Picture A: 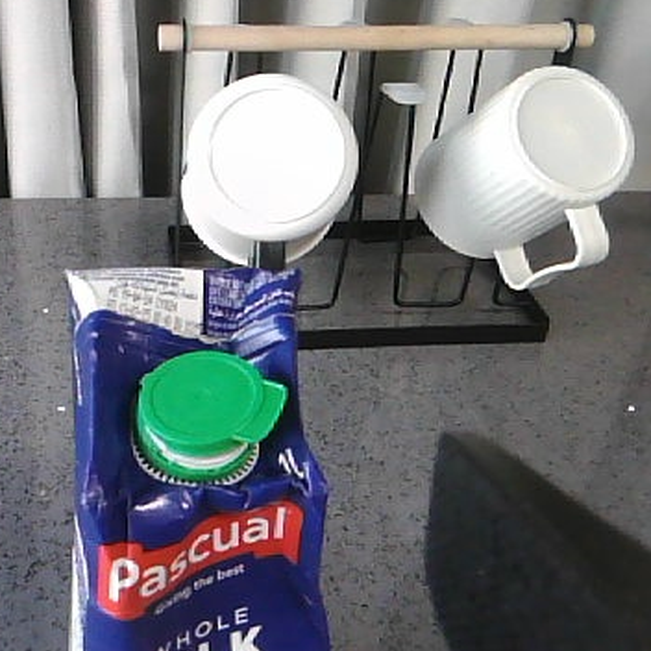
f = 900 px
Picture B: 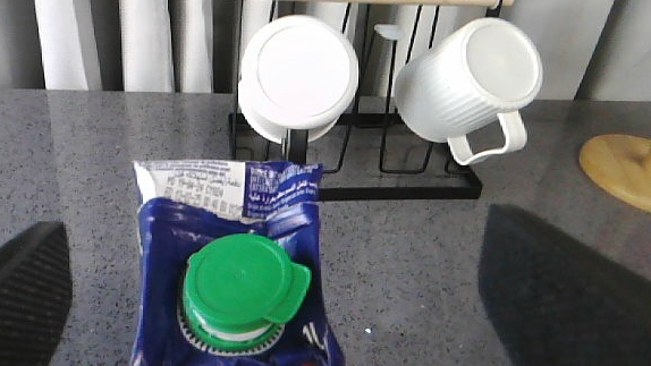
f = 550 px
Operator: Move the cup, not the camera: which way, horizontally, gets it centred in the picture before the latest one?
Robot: left
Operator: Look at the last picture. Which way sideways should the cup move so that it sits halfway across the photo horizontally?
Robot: left
